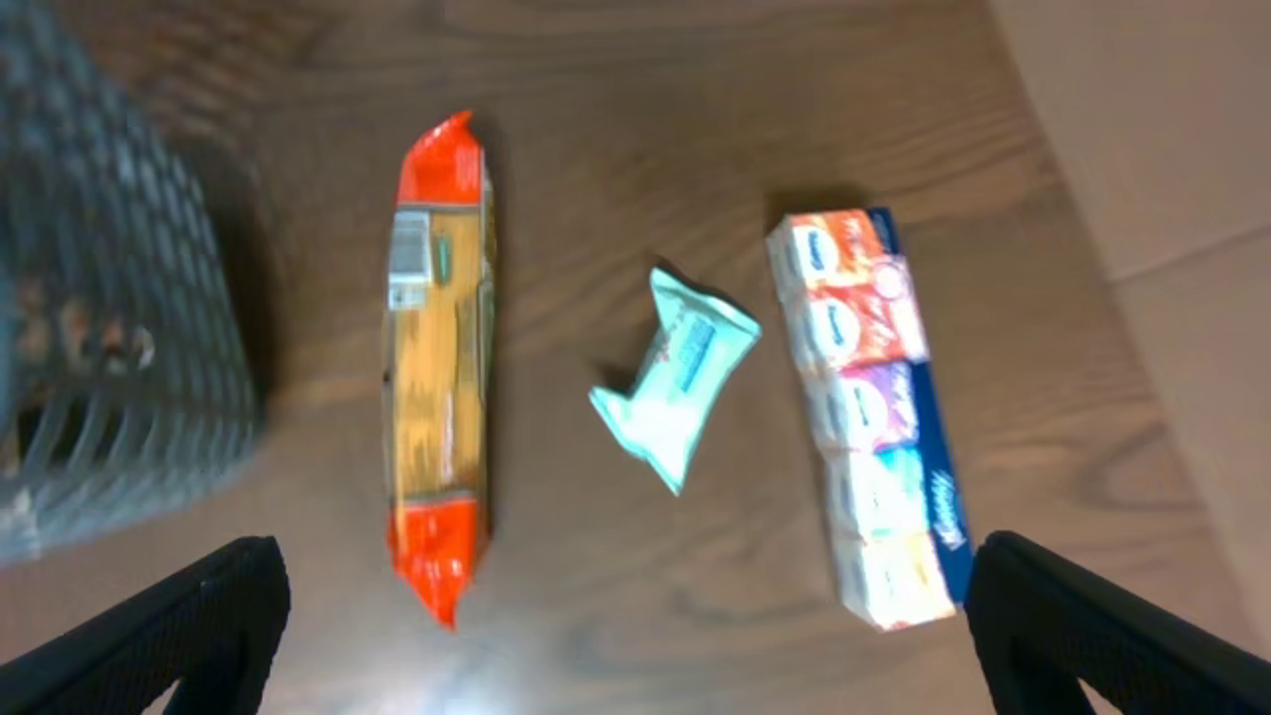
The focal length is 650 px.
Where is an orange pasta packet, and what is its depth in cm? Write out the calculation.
Pixel: (439, 326)
Edges: (439, 126), (439, 620)
Size in pixels = 620 - 126 = 494 px
Actual size ≈ 29.0 cm
Depth = focal length · actual size / size in pixels = 650 · 29.0 / 494 = 38.2 cm
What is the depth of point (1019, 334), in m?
0.488
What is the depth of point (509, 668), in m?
0.411
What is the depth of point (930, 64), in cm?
52.3
